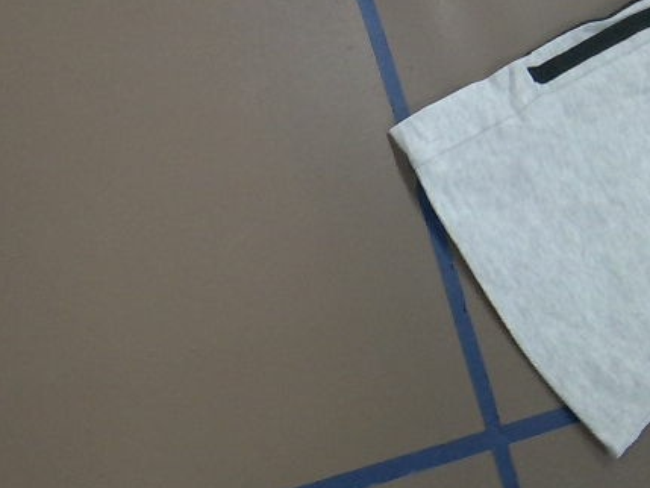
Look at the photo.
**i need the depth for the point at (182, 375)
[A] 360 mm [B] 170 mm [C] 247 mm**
[C] 247 mm

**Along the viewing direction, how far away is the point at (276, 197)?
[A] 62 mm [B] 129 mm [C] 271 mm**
[C] 271 mm

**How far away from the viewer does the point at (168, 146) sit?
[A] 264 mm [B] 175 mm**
[A] 264 mm

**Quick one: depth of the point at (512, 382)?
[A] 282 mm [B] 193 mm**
[A] 282 mm

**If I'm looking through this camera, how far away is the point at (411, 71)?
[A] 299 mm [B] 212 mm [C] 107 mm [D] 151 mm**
[A] 299 mm

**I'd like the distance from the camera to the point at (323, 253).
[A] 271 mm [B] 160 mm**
[A] 271 mm

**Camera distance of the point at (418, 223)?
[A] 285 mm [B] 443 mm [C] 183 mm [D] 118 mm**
[A] 285 mm

